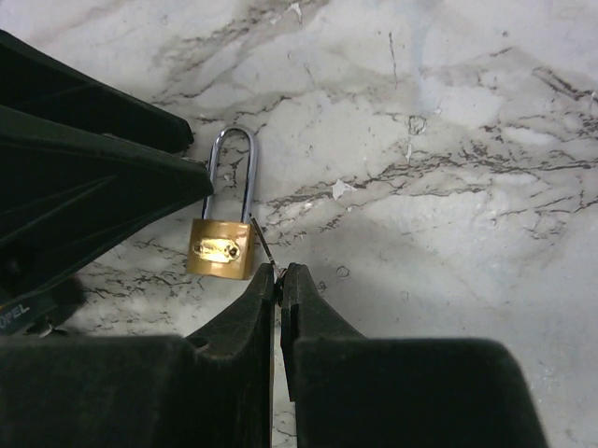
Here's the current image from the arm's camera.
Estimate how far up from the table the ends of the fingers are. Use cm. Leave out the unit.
2.2
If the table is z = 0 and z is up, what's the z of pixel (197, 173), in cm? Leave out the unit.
4.0
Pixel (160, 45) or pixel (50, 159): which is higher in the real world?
pixel (50, 159)
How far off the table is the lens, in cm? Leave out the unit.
16.6
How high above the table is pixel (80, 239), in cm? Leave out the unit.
5.6
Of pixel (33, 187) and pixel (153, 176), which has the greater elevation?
pixel (33, 187)
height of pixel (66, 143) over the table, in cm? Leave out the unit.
7.9
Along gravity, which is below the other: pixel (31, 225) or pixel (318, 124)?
pixel (318, 124)
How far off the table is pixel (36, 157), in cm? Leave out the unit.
8.4
